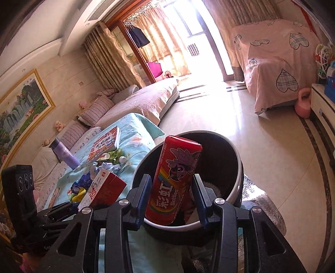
depth reading for the red candy tube located at (x=173, y=181) ... 10.6 cm
the red candy tube located at (x=173, y=181)_width ... 3.2 cm
